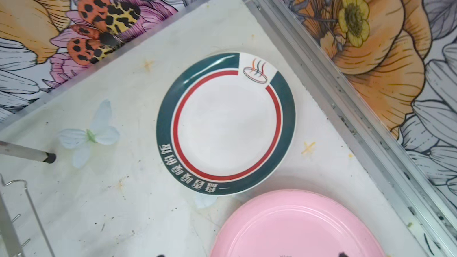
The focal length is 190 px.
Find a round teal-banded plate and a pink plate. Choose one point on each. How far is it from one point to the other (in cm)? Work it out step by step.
Round teal-banded plate: at (226, 119), depth ≈ 29.3 cm
Pink plate: at (282, 240), depth ≈ 24.5 cm
Difference across the image ≈ 16.8 cm
Depth difference = 29.3 − 24.5 = 4.8 cm
Distance = √(difference across the image² + depth difference²) = √(16.8² + 4.8²) = 17.5 cm
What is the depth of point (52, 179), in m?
0.317
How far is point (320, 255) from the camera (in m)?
0.234
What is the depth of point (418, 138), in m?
0.259
